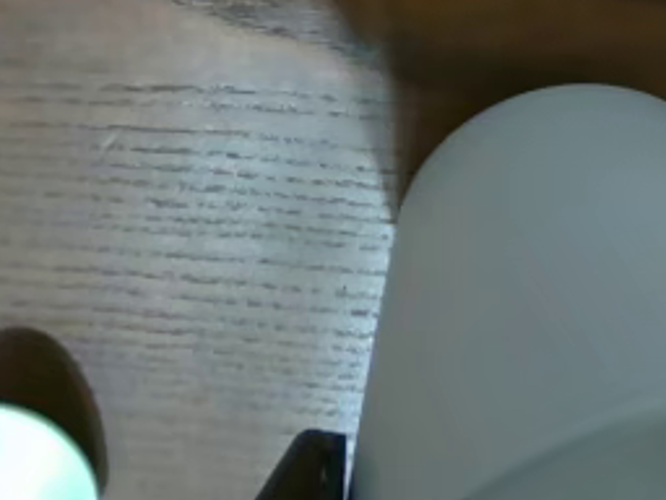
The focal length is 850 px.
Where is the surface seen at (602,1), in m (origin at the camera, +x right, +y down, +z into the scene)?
(0.041, -0.038, 0.126)

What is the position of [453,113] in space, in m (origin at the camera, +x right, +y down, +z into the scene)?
(0.020, -0.023, 0.137)

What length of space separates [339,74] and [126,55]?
0.113 feet

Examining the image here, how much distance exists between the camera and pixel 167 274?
6.14 inches

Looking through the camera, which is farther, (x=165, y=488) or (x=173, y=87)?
(x=165, y=488)

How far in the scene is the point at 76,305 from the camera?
161 mm

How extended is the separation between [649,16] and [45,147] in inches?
3.96

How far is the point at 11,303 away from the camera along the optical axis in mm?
161

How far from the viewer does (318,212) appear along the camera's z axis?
0.15 meters

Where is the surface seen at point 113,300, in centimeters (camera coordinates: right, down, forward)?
(-4.1, 0.9, 15.9)

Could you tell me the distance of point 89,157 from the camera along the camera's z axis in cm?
14.4

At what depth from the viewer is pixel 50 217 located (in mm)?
150

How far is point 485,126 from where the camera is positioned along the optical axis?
131mm

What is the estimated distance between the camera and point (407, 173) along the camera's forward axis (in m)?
0.14

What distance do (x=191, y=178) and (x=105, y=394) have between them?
0.174 feet

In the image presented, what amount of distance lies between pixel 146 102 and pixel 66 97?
1.3 centimetres

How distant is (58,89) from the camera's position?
13.7cm

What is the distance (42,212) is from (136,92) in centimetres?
3.0

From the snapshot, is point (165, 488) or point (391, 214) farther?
point (165, 488)

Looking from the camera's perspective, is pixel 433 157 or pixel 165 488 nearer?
pixel 433 157

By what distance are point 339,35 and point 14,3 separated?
0.05 meters
